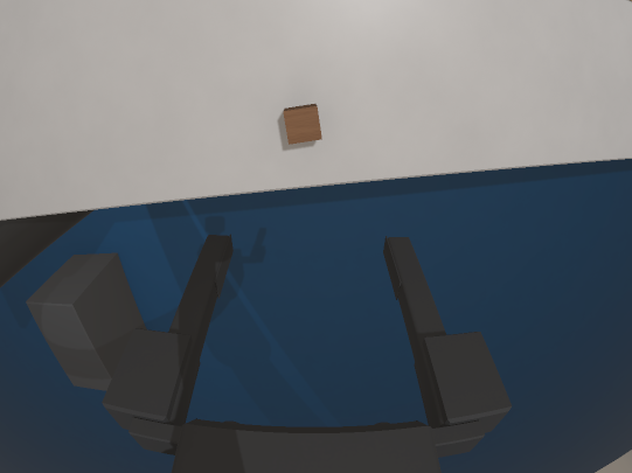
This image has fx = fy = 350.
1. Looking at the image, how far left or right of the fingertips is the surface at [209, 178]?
Roughly 3.0 in left for the surface at [209, 178].
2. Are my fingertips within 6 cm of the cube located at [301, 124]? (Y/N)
N.
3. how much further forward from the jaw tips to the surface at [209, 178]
Looks like 4.0 in.
